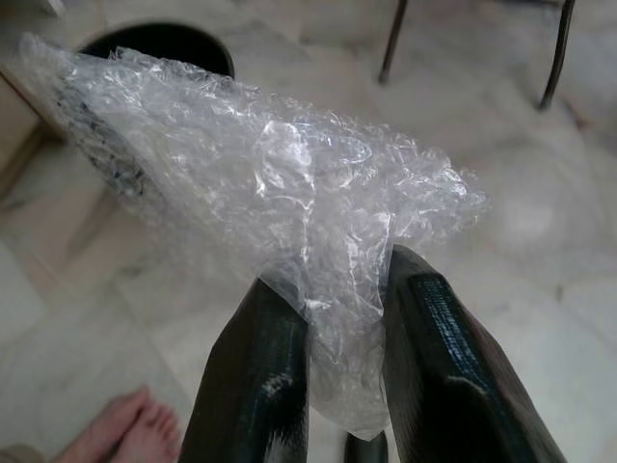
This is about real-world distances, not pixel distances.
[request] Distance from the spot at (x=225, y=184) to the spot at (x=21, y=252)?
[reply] 95.5cm
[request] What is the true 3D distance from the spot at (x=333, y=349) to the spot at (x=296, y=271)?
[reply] 1.8cm
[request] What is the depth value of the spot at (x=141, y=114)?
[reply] 10.4cm
